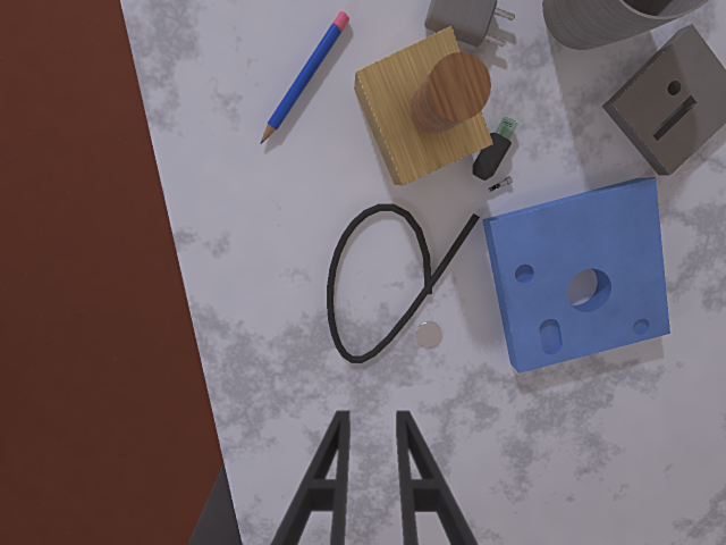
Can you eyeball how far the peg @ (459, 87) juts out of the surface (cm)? 6.0 centimetres
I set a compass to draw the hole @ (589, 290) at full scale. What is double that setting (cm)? 3.8 centimetres
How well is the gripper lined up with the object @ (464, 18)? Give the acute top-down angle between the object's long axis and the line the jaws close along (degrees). 18 degrees
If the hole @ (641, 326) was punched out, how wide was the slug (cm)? 1.5 centimetres
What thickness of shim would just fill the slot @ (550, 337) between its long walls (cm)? 1.8 centimetres
